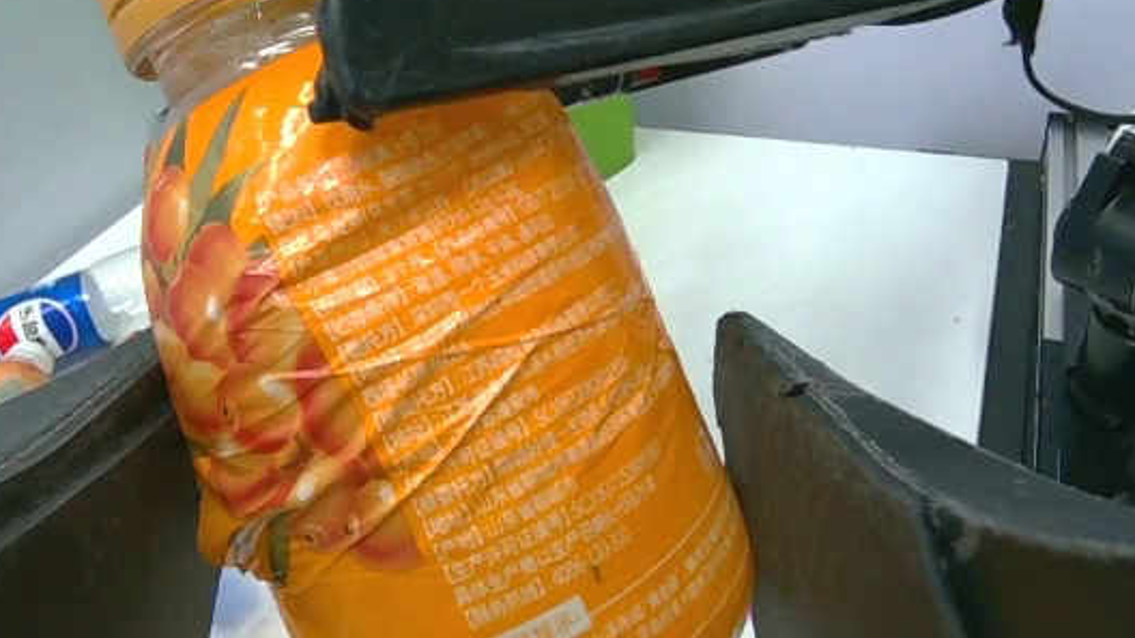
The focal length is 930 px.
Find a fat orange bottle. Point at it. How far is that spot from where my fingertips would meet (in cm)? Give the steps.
Where the fingertips would meet: at (482, 325), depth ≈ 14.9 cm
Fat orange bottle: at (454, 454), depth ≈ 10.2 cm
Ahead = object depth − fingertip depth = 10.2 − 14.9 = -4.7 cm
Right of the fingertips ≈ -0.2 cm
Down from the fingertips ≈ 0.9 cm
Straight-line distance = √(ahead² + right² + down²) = √((-4.7)² + (-0.2)² + 0.9²) = 4.8 cm
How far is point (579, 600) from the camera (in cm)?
10.4
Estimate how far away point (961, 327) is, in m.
0.560
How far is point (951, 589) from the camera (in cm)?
6.8
